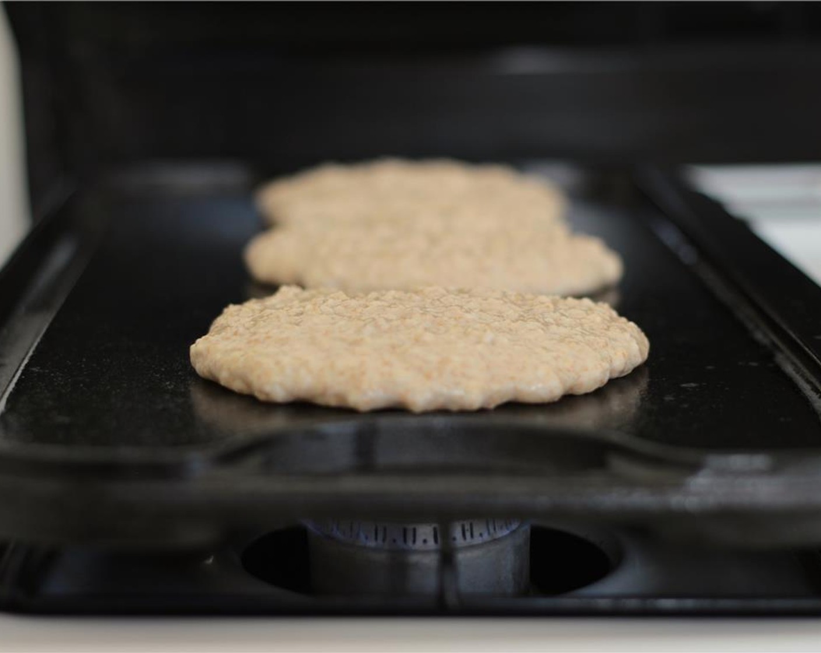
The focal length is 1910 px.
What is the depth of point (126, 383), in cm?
55.2
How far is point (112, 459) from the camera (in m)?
0.46
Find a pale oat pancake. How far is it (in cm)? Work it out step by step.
Position in the image: (417, 349)
Opposite edges: (190, 349), (647, 346)
Apparent size = √((647 − 190)² + (349 − 346)²) = 457 px
Physical size ≈ 13.0 cm
Depth = focal length × physical size ÷ apparent size = 1910 × 13.0 ÷ 457 = 54.3 cm
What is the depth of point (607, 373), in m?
0.55
